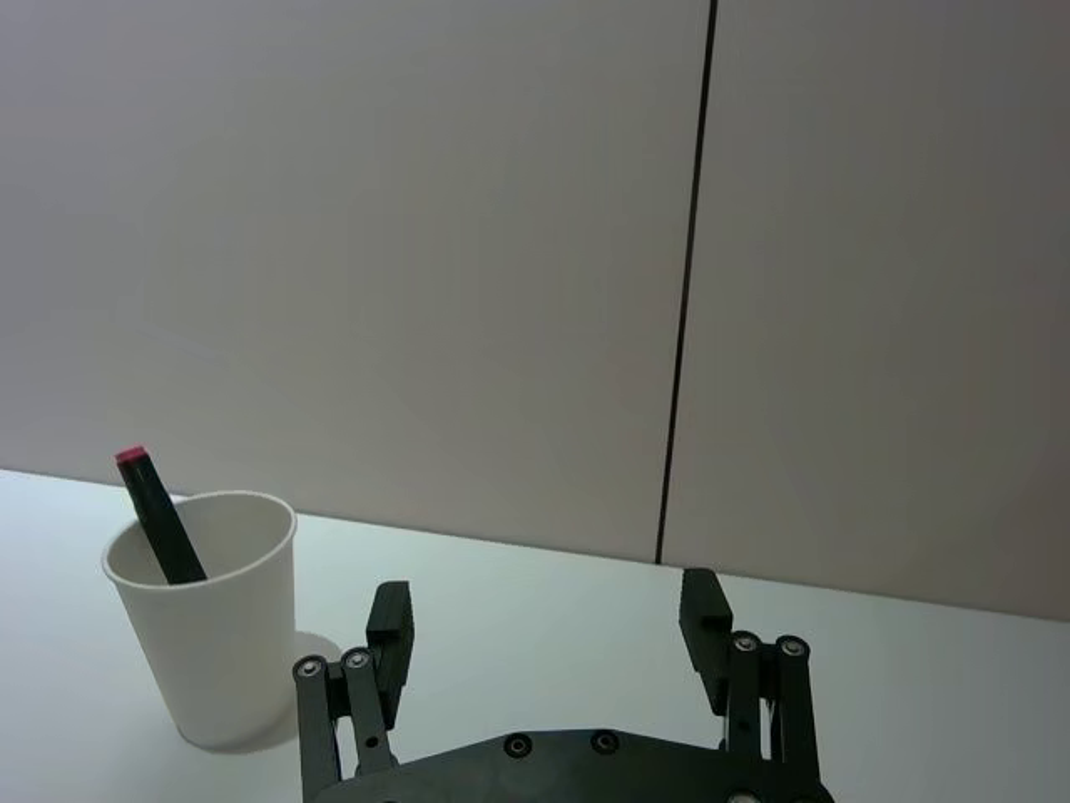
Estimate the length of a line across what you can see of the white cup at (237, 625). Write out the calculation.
Physical size ≈ 13.0 cm
Opposite edges: (181, 503), (280, 718)
Size in pixels = sqrt((280 - 181)^2 + (718 - 503)^2) = 237 px
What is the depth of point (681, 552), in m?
0.498
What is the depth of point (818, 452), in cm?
44.4
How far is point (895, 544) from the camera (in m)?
0.455
